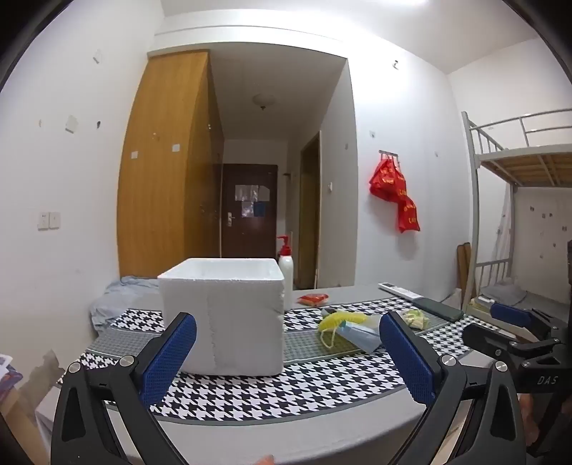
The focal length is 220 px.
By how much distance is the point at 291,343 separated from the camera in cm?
41.2

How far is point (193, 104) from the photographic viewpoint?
1327 millimetres

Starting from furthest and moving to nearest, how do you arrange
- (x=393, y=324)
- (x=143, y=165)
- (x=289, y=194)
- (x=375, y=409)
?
1. (x=289, y=194)
2. (x=143, y=165)
3. (x=375, y=409)
4. (x=393, y=324)

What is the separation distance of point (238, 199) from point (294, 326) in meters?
3.751

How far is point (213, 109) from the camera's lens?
218.1 cm

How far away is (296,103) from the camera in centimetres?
248.3

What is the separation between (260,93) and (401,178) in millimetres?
1988

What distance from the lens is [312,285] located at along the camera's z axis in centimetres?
313.1

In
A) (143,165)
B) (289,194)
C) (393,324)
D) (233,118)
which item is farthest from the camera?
(289,194)

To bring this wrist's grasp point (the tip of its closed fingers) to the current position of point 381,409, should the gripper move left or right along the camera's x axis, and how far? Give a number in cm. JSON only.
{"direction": "right", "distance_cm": 12.5}

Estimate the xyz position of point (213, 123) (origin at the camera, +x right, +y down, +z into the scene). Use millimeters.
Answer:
(-914, -1536, 2274)

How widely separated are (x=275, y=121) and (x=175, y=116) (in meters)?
2.118

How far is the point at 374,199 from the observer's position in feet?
5.231

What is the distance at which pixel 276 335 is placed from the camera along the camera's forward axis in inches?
11.65

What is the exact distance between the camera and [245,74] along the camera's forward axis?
1806 mm

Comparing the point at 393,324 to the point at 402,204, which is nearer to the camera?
the point at 393,324

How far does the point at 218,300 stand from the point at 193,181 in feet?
5.464

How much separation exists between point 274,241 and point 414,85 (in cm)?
347.3

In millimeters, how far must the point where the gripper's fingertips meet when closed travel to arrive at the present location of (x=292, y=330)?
367

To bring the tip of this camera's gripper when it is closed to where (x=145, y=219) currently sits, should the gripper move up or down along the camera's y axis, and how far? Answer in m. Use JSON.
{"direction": "up", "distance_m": 0.255}

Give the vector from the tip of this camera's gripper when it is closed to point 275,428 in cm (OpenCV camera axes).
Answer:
(-1.4, 17.9, 6.7)

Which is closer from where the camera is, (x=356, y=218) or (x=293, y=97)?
(x=356, y=218)

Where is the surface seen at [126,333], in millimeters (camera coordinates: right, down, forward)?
(-362, 189, 369)

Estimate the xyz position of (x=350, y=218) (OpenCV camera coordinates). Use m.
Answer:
(0.501, -0.248, 1.702)

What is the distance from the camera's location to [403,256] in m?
1.714

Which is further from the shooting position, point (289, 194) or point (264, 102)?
point (289, 194)

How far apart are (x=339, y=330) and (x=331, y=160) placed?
1970mm
